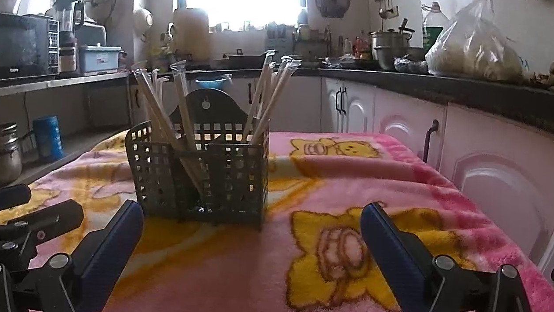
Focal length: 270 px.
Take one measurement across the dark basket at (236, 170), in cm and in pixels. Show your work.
Actual size ~ 17.5 cm
Edge pixels: (193, 219), (200, 89)
Apparent size = sqrt((200 - 193)**2 + (219 - 89)**2) = 130 px
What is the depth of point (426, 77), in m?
0.457
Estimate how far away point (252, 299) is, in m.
0.202
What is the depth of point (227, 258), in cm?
25.9
